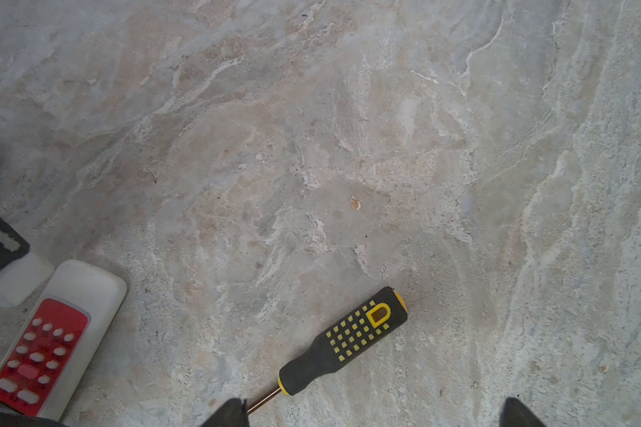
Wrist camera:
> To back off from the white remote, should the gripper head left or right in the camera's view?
Right.
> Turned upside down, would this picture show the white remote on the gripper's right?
Yes.
